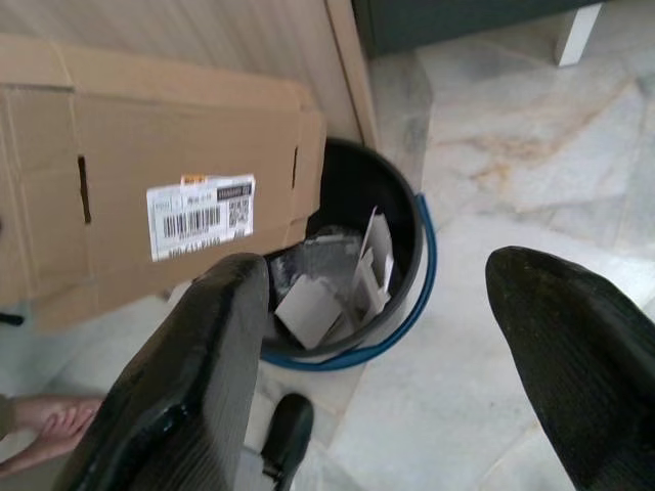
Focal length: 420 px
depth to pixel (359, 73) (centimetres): 52.0
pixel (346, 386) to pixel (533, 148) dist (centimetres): 54.6
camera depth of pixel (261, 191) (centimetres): 39.1
